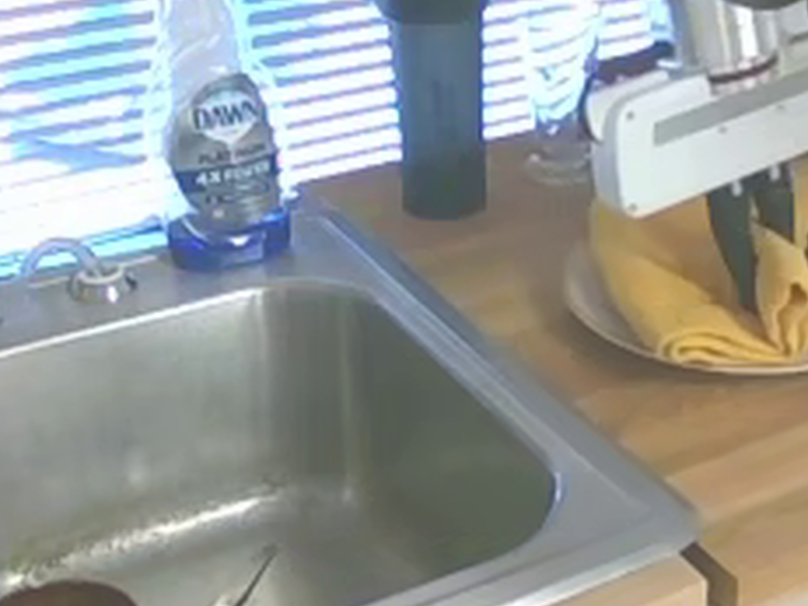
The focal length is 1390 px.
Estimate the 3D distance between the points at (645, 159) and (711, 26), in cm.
8.8
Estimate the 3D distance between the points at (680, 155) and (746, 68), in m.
0.07
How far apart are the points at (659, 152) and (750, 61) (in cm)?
7.8
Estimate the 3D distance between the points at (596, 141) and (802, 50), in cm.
14.0
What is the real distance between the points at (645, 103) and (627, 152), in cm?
3.1
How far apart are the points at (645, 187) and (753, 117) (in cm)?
8.6
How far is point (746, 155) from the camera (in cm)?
86.9
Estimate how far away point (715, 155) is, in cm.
85.9
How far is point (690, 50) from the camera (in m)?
0.83
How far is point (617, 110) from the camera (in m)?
0.83
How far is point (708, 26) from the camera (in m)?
0.82
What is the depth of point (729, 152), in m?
0.86
